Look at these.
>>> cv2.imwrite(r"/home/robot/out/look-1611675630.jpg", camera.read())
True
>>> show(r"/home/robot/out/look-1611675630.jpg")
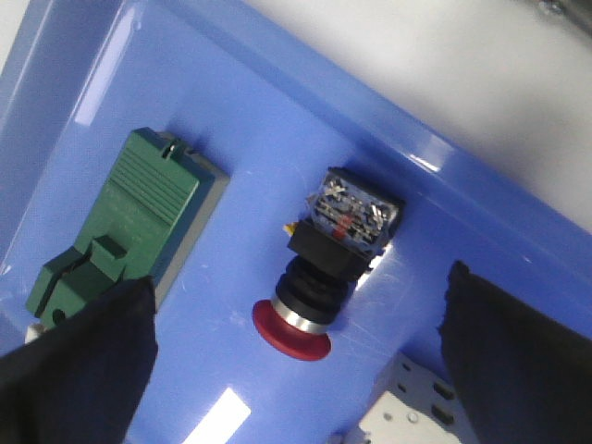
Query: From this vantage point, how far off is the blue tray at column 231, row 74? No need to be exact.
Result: 22cm.
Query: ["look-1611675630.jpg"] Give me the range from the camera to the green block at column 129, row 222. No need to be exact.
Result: 21cm.
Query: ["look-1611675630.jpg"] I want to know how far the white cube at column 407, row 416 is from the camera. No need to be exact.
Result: 17cm.
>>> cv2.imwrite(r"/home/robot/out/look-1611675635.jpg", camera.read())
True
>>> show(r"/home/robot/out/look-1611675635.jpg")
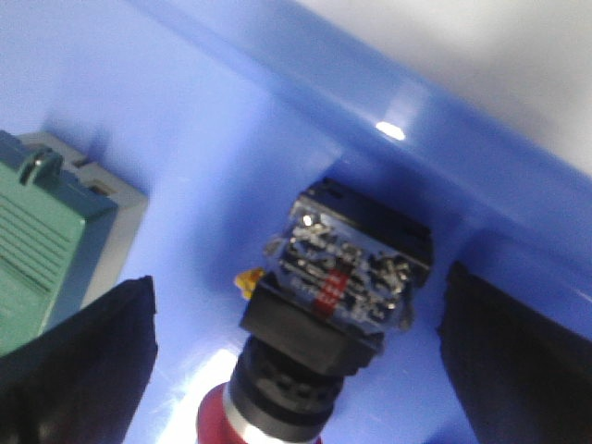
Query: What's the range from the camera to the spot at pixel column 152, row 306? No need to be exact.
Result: 11cm.
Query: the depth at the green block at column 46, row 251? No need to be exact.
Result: 13cm.
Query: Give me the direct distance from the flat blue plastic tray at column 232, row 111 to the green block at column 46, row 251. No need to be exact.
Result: 7cm.
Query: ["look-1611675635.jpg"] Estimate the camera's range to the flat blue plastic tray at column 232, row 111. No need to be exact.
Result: 13cm.
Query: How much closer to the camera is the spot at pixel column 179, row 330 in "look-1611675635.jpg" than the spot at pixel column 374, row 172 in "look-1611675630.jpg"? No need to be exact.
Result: 4cm.
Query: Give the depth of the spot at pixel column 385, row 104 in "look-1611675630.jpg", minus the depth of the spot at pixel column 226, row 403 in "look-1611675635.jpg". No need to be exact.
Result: 5cm.
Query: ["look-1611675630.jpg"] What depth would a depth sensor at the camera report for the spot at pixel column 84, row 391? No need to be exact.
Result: 8cm.
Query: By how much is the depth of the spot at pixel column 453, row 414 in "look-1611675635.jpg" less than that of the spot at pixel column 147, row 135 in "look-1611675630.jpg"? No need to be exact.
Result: 7cm.
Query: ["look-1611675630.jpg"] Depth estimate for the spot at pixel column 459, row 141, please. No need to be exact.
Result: 19cm.
